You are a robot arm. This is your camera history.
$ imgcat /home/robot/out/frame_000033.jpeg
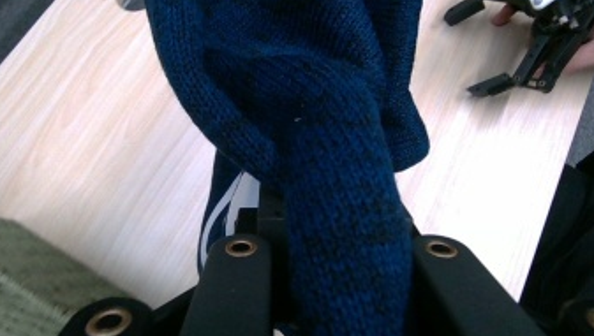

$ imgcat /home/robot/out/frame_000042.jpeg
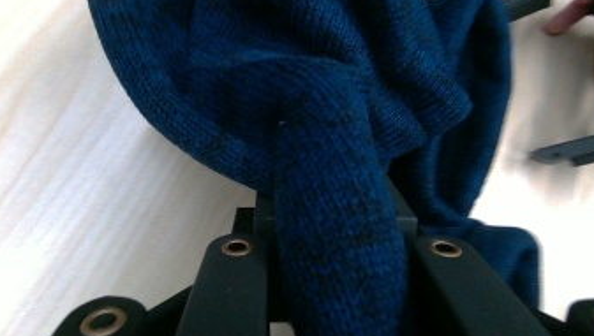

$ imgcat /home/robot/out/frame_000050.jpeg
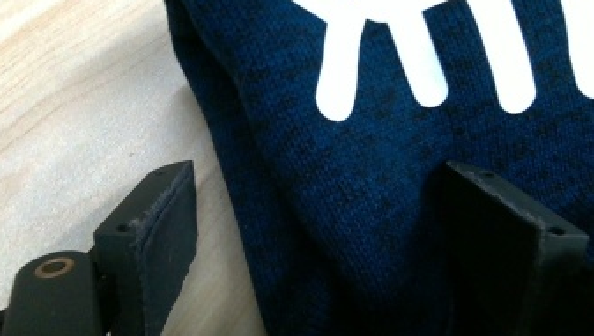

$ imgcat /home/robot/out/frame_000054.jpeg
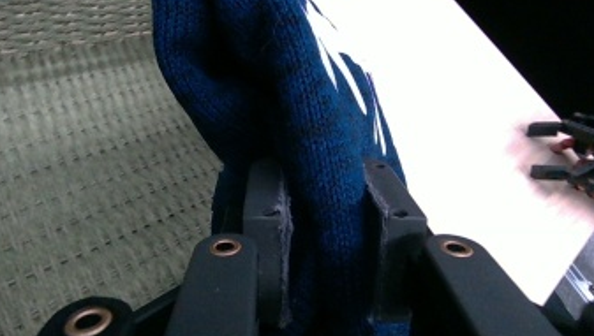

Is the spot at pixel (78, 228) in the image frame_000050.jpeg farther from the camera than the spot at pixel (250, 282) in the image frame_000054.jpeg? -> Yes
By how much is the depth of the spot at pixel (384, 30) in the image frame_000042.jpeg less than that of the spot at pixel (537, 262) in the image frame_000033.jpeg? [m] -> 0.374 m
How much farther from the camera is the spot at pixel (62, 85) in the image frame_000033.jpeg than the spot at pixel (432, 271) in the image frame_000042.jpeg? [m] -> 0.349 m
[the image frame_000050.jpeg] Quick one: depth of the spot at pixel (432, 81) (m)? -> 0.090 m
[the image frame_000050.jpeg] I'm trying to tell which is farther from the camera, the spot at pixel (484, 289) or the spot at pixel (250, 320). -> The spot at pixel (250, 320)
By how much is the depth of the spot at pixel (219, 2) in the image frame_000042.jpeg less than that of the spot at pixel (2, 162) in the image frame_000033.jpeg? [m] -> 0.294 m
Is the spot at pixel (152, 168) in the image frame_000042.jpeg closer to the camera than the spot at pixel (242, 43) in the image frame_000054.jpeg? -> No
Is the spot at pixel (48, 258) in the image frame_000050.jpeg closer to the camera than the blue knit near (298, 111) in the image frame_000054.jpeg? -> Yes
